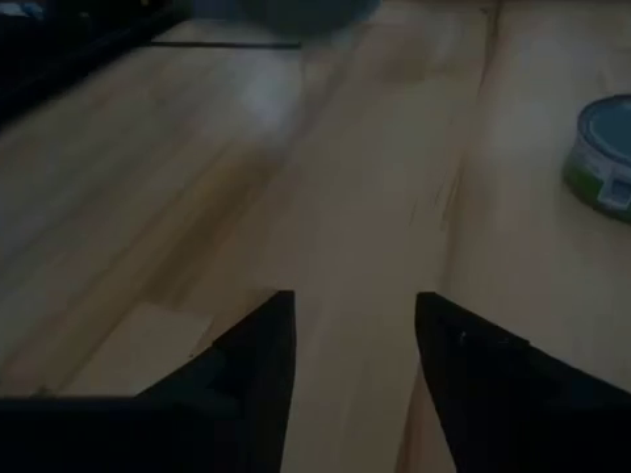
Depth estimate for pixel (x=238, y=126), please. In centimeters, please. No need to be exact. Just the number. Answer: 33
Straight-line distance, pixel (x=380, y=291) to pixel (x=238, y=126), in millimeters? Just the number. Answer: 192
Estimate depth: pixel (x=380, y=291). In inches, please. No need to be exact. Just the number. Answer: 8
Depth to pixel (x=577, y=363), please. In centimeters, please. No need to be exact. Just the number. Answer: 16
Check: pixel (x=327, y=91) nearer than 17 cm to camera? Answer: No
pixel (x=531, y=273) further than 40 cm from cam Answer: No
